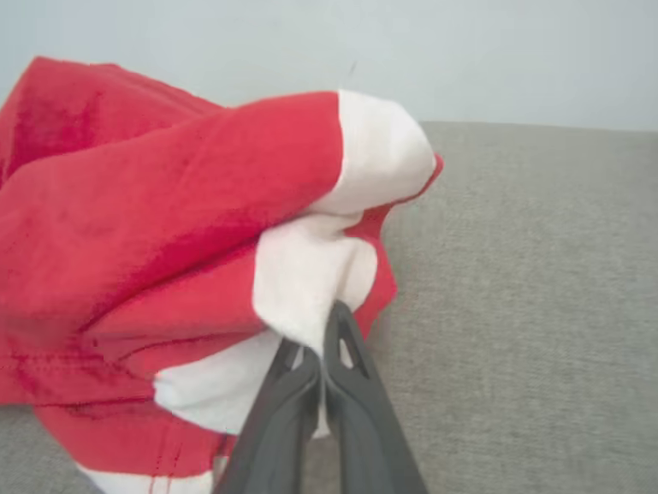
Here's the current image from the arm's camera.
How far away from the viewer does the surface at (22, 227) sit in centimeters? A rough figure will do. 13
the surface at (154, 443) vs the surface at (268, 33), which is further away surface at (268, 33)
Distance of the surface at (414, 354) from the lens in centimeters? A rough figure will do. 16
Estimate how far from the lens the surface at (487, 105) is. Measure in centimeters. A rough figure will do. 49
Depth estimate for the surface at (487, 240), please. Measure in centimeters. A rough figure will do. 21
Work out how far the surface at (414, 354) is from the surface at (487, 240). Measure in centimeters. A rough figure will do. 8
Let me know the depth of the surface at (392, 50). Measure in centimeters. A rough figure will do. 49
